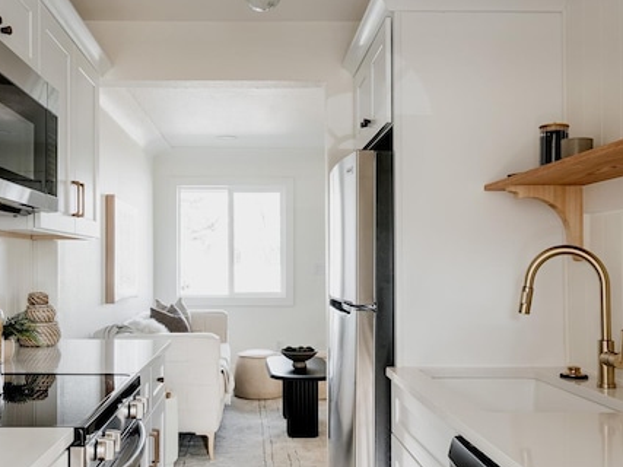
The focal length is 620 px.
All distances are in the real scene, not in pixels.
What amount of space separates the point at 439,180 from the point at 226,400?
120 inches

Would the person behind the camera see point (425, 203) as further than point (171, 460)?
No

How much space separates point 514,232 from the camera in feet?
7.35

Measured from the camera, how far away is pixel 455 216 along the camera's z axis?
7.37 feet

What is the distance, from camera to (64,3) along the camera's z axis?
2365mm

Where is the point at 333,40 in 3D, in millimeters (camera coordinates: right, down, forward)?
(108, -958, 3117)

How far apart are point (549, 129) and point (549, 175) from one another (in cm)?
20

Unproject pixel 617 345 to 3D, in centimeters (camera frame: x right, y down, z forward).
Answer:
(95, 35, 192)

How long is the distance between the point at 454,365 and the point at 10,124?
5.33ft

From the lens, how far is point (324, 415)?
196 inches

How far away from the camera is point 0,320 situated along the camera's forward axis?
219cm

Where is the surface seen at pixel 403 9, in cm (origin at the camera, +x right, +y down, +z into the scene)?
(33, -80, 225)

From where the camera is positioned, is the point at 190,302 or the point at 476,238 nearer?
the point at 476,238

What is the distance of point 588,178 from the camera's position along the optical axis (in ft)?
6.37

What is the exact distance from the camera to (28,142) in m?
1.89

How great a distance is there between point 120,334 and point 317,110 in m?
2.44

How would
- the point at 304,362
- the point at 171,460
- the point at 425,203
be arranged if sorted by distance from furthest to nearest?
the point at 304,362 → the point at 171,460 → the point at 425,203

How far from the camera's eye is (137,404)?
6.43ft

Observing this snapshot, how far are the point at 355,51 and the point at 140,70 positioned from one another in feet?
3.49

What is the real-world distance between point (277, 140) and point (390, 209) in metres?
4.32

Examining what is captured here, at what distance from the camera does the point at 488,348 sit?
2.21 m

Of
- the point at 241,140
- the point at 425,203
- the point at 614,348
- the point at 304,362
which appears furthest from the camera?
the point at 241,140
